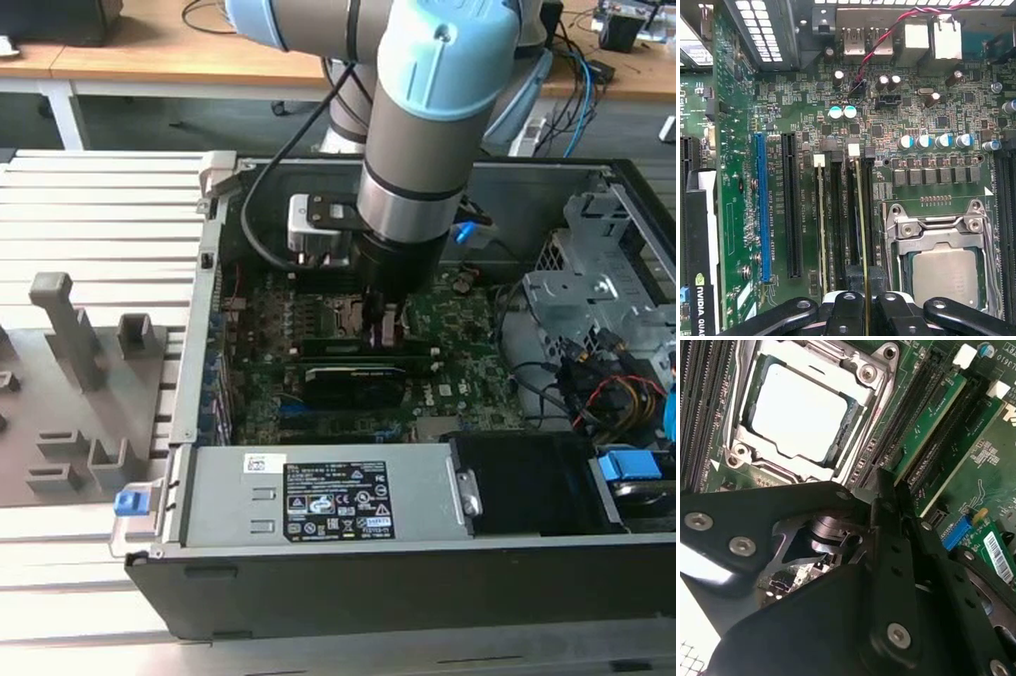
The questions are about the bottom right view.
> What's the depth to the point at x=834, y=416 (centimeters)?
The range from the camera to the point at x=834, y=416 is 15.6 cm.
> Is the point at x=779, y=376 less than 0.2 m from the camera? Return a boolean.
True
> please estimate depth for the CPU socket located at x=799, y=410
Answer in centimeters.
In camera coordinates, the CPU socket located at x=799, y=410 has a depth of 15.7 cm.
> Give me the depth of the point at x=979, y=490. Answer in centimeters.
The estimated depth of the point at x=979, y=490 from the camera is 17.1 cm.
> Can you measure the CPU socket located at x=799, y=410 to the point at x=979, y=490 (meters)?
Taking depth into account, the CPU socket located at x=799, y=410 and the point at x=979, y=490 are 0.110 m apart.
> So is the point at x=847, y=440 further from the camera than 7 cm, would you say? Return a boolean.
True
